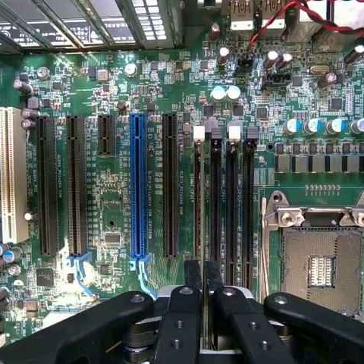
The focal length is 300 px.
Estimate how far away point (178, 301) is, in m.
0.104
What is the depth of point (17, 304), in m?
0.202
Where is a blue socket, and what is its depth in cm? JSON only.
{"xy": [137, 185], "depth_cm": 18.7}
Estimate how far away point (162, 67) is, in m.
0.189
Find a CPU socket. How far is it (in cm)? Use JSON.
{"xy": [322, 265], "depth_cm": 18.8}
